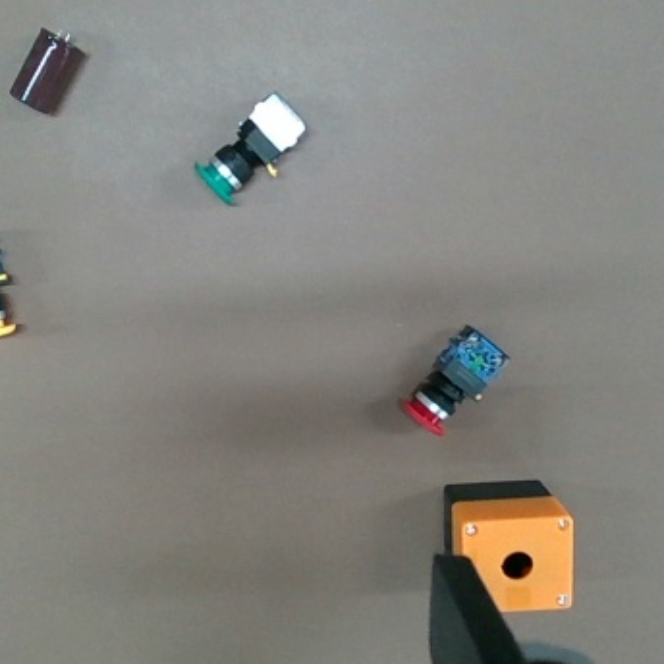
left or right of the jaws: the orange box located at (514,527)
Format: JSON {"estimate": "right"}
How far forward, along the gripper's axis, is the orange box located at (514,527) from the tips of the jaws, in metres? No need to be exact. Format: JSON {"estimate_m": 0.34}
